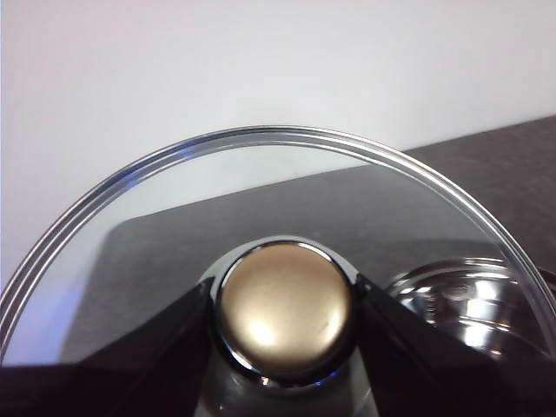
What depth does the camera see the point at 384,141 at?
85.2 centimetres
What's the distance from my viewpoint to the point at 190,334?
10.2 centimetres
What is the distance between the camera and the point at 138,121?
75.1 centimetres
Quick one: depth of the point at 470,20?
73.5 centimetres
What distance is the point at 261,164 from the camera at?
85.9 centimetres
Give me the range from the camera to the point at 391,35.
73.6 centimetres
